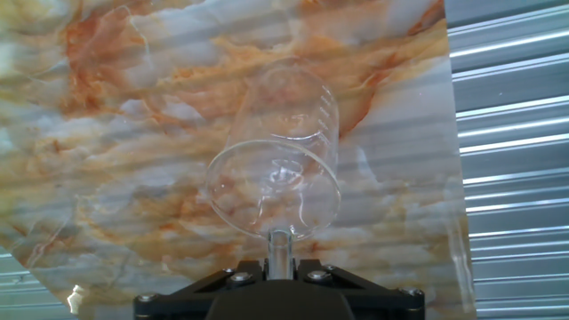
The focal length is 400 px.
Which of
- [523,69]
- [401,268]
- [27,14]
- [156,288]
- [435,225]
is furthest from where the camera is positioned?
[156,288]

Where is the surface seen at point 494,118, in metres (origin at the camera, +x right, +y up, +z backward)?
(0.182, 0.033, -0.353)

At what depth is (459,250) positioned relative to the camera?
1.497 ft

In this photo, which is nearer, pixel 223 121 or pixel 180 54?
pixel 180 54

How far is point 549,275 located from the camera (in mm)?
463

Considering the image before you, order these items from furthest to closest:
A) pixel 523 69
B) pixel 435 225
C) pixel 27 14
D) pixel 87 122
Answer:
pixel 435 225, pixel 87 122, pixel 27 14, pixel 523 69

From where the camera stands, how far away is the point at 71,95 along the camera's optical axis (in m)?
0.392

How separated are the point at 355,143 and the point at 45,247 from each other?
0.450 metres

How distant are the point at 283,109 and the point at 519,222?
0.902 ft

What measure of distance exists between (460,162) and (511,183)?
0.190ft

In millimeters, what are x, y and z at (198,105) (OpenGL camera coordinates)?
(-84, 48, -381)

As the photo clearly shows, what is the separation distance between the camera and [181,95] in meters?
0.377

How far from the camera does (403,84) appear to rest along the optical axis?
0.343 m

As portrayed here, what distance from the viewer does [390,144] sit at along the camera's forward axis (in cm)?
38.1

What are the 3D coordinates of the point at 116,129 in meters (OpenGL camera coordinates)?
(-0.174, 0.028, -0.411)

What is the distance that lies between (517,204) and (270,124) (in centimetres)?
26.2

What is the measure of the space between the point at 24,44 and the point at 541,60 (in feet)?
1.448

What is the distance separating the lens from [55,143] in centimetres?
43.3

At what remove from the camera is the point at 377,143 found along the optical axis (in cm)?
38.2

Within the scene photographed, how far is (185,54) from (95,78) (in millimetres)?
95

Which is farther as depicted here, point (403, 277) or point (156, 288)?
point (156, 288)

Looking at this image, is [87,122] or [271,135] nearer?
[271,135]

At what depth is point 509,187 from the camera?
0.395 meters
